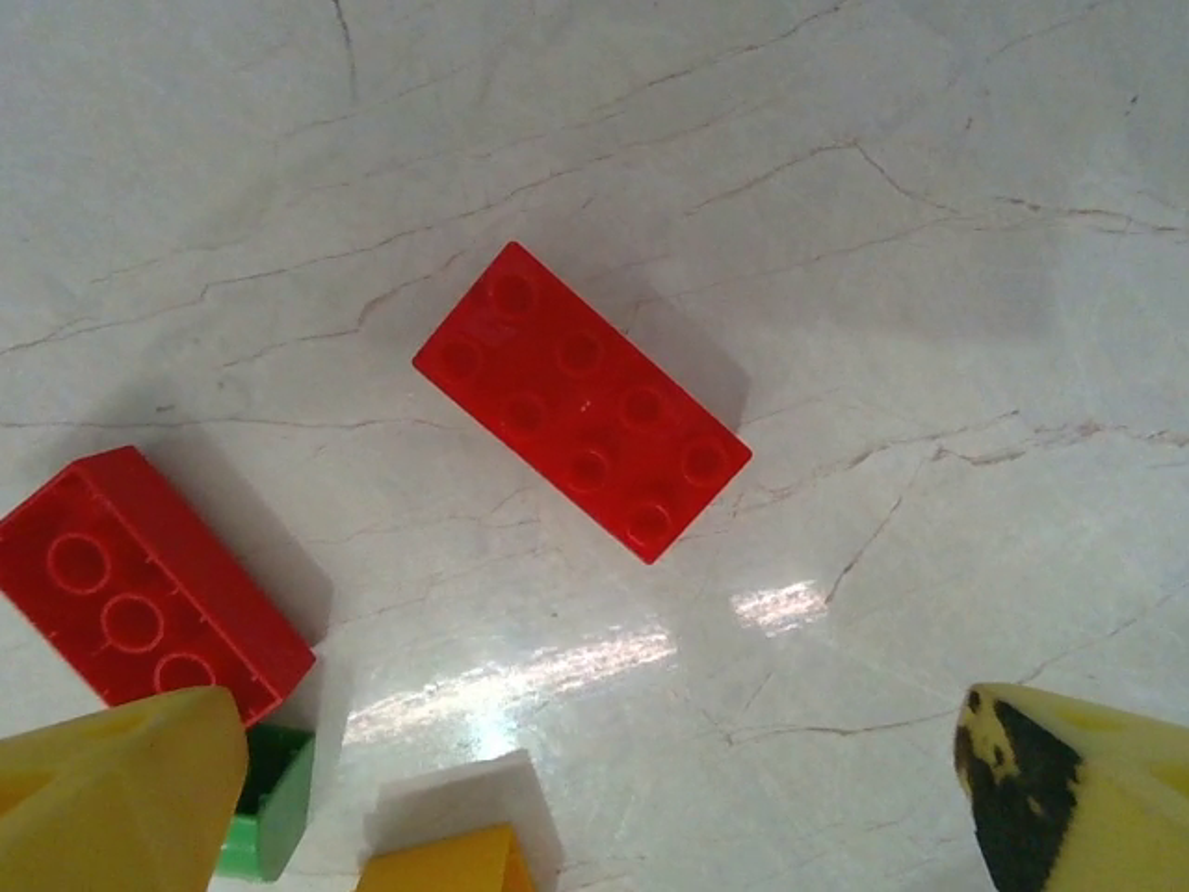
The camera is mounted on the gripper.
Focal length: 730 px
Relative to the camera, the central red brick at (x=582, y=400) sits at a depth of 14.2 centimeters.
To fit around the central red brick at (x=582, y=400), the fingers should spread 3.1 centimeters.
